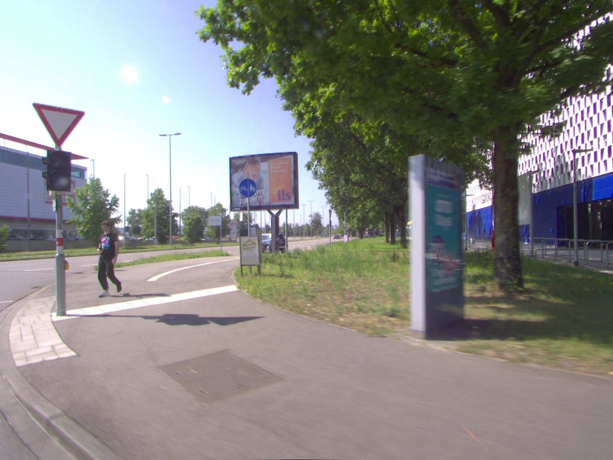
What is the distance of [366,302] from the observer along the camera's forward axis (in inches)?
281

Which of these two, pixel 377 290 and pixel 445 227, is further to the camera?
pixel 377 290

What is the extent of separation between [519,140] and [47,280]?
14.3m

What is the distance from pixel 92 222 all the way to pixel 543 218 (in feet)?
183

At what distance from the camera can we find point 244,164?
794 inches

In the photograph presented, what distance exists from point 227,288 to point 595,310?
7.71 meters

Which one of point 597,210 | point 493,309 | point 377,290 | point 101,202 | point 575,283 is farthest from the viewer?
point 101,202

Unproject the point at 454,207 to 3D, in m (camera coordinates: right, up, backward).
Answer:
(2.26, 0.32, -5.83)

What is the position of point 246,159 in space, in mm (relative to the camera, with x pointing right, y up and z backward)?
(-3233, 3640, -20147)

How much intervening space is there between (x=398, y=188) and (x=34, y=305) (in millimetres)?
25312

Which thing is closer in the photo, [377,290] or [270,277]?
[377,290]

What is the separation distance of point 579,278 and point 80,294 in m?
13.5

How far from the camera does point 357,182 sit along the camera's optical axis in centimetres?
3714

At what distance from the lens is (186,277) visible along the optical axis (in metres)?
11.9

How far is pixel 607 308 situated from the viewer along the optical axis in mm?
7030

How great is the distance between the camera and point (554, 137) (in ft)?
23.8

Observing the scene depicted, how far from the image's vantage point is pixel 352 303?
7345 mm

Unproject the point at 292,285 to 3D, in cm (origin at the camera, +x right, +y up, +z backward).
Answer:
(-36, -141, -996)

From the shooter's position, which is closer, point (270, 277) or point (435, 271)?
point (435, 271)

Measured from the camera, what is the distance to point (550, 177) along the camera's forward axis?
31084 mm

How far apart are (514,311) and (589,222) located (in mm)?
37549

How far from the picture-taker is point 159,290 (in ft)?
31.2

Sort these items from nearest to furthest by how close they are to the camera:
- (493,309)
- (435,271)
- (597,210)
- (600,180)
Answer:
(435,271)
(493,309)
(600,180)
(597,210)
